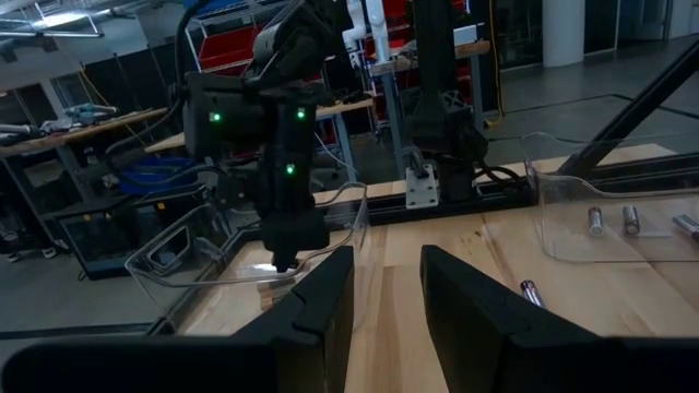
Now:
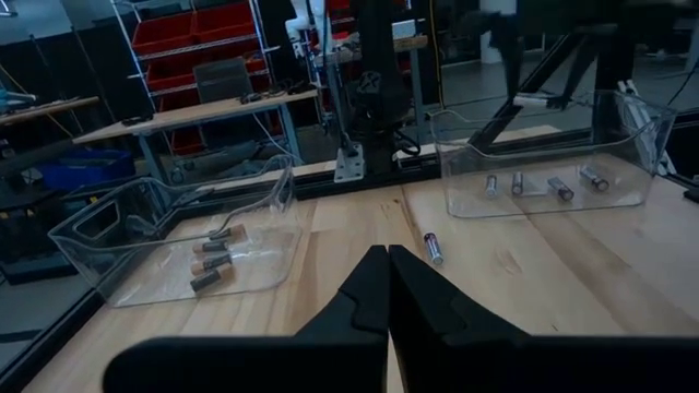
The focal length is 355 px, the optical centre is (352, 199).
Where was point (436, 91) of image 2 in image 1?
[495, 97]
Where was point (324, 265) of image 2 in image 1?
[404, 310]
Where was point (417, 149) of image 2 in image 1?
[499, 172]
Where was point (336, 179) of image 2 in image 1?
[409, 205]
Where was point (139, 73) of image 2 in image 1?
hidden
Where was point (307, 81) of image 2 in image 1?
[362, 90]
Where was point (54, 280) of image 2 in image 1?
[125, 278]
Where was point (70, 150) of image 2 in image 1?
[142, 157]
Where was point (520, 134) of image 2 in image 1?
[624, 156]
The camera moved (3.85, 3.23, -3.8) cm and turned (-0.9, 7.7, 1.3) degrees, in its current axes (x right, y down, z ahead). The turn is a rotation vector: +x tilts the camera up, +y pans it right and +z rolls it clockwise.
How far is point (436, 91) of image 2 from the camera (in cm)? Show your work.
In image 1: (495, 97)
Lens distortion: small
With the camera's turn undone = (495, 97) rotated by (0.9, -7.7, -1.3) degrees = (440, 93)
Disparity in x = 440 − 436 = 4 px, too small to triangulate
Depth ≈ 359.2 cm
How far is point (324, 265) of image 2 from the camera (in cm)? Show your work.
In image 1: (404, 310)
Lens distortion: small
With the camera's turn undone = (404, 310) rotated by (0.9, -7.7, -1.3) degrees = (358, 302)
Disparity in y = 302 − 265 = 37 px
Pixels from centre = 302 − 199 = 103 px
Depth = (focal length × move down − pixels from centre × move ahead) ÷ disparity = (355 × 3.23 − 103 × (-3.8)) ÷ 37 = (1146.65 − (-391.4)) ÷ 37 = 1538.05 ÷ 37 = 41.6 cm
